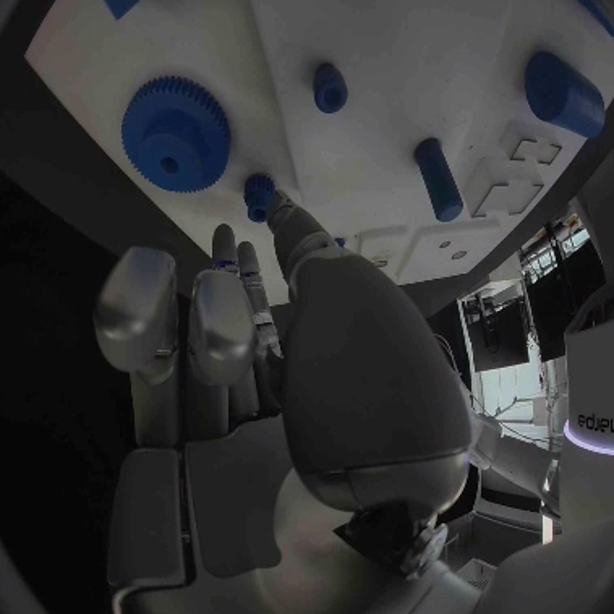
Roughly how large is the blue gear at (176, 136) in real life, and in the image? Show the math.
Actual size ≈ 5.2 cm
Edge pixels: (176, 76), (176, 191)
Size in the image = 191 − 76 = 115 px
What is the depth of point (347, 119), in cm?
9.4
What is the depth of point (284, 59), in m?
0.07
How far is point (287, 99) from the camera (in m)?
0.08
